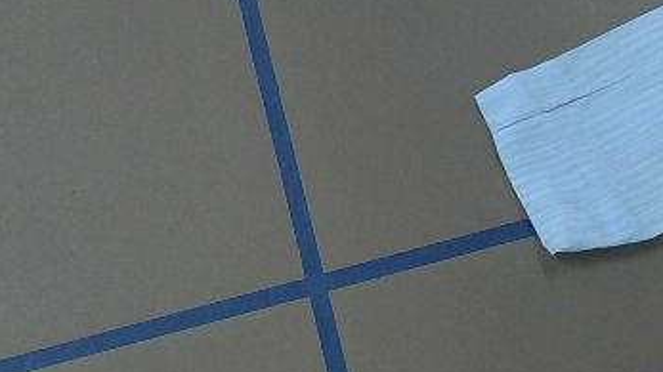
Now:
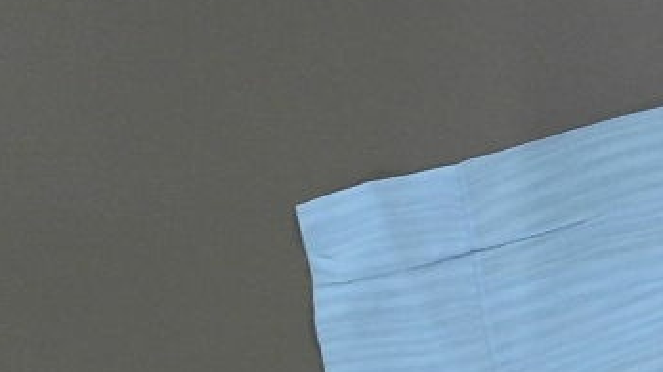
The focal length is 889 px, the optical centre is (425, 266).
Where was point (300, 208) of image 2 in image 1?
[477, 96]
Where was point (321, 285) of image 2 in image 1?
[496, 131]
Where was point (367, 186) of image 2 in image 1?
[511, 76]
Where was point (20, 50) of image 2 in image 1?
[318, 47]
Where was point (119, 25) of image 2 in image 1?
[365, 25]
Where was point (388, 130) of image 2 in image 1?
[515, 48]
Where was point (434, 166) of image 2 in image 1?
[544, 61]
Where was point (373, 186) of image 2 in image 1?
[514, 75]
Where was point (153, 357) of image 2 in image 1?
[416, 183]
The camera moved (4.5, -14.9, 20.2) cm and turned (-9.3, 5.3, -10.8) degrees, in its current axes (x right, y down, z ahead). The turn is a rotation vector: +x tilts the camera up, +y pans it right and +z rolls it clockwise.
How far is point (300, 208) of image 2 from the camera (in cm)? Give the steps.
Match in image 1: (477, 96)
Lens distortion: small
With the camera's turn undone = (477, 96) rotated by (9.3, -5.3, 10.8) degrees = (442, -53)
Shift in y = -53 - 208 = -261 px
Pixels from centre = -53 - 266 = -319 px
Depth = (focal length * move down - pixels from centre * move ahead) / shift = (889 * (-14.9) - (-319) * 20.2) / (-261) = (-13246.1 - (-6443.8)) / (-261) = -6802.3 / (-261) = 26.1 cm
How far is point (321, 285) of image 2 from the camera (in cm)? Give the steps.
Match in image 1: (496, 131)
Lens distortion: small
With the camera's turn undone = (496, 131) rotated by (9.3, -5.3, 10.8) degrees = (454, -11)
Shift in y = -11 - 285 = -296 px
Pixels from centre = -11 - 266 = -277 px
Depth = (focal length * move down - pixels from centre * move ahead) / shift = (889 * (-14.9) - (-277) * 20.2) / (-296) = (-13246.1 - (-5595.4)) / (-296) = -7650.7 / (-296) = 25.8 cm
